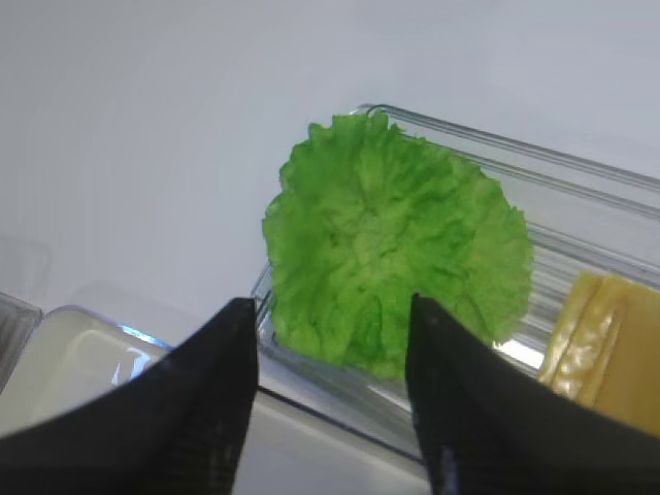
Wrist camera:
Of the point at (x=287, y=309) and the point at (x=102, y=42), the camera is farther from the point at (x=102, y=42).
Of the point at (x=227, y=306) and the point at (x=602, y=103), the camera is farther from the point at (x=602, y=103).
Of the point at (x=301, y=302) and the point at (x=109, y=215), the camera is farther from the point at (x=109, y=215).
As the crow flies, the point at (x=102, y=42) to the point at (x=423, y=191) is 0.366 m.
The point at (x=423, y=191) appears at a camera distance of 0.251 m.
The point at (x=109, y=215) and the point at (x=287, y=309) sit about 0.227 m from each other.
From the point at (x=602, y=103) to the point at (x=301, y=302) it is 0.214 m.
